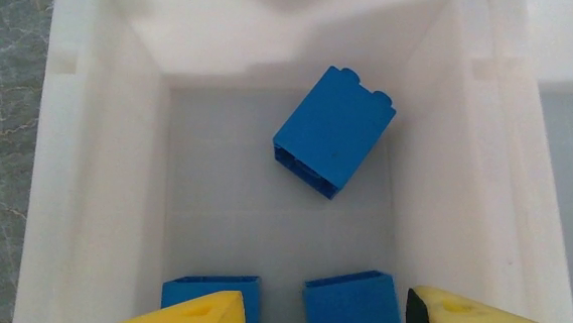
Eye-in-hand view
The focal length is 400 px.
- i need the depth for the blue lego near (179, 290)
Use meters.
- About 0.132 m.
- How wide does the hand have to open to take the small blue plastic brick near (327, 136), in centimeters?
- roughly 3.1 cm
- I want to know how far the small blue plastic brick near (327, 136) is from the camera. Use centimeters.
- It's 14.7 cm away.
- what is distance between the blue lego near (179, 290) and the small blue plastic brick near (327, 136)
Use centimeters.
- Looks like 7.4 cm.
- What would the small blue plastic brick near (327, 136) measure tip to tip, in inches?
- I make the small blue plastic brick near (327, 136) about 1.8 in.
